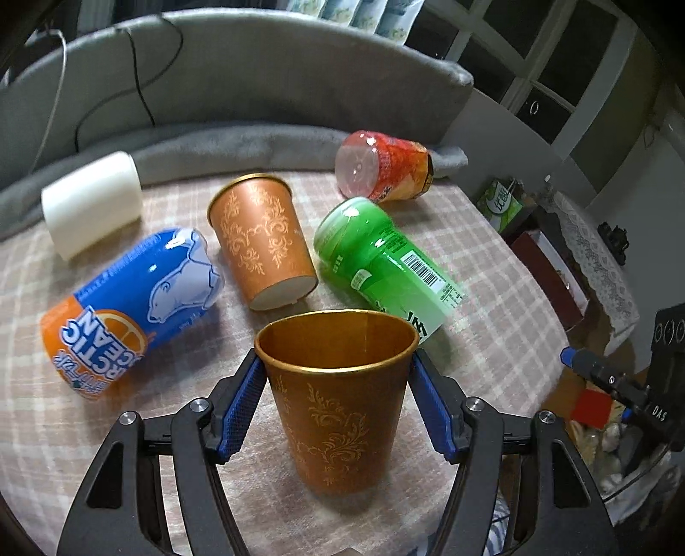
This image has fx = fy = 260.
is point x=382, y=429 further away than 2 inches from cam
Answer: Yes.
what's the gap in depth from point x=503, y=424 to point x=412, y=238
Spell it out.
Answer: Nine inches.
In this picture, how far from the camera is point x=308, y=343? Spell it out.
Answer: Five inches.
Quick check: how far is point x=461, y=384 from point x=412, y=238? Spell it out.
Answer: Seven inches.
